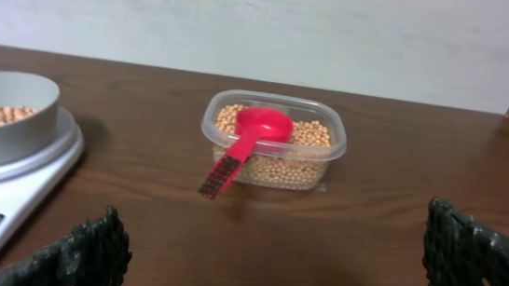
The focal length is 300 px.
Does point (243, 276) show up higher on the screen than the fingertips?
no

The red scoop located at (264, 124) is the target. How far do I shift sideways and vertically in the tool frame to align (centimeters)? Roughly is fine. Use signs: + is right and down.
-1, 7

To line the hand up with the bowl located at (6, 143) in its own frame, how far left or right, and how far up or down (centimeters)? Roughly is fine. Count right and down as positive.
-22, 4

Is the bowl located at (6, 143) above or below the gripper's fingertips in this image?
above

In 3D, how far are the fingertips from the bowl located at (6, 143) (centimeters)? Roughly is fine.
27

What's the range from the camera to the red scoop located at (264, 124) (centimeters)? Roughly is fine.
35

